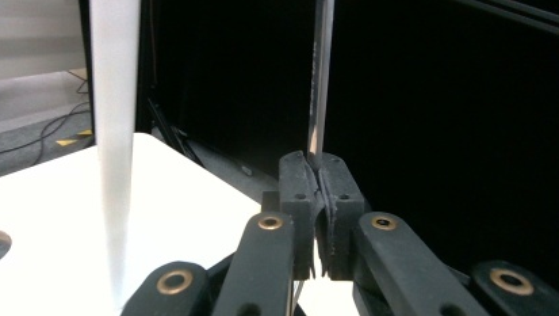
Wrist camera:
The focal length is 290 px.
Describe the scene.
A dark gripper with brass-coloured fittings reaches in from the bottom, its jaws closed around a thin upright strip. Behind it are a white flat surface and a white vertical post on the left. A large black area fills much of the background, with grey floor and some cables visible at the far left.
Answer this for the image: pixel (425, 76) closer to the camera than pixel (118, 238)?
No
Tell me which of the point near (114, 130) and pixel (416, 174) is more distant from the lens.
Pixel (416, 174)
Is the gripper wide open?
No, its jaws are closed together around a thin strip.
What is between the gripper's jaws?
A thin upright strip
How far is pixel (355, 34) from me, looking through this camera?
32.8 in
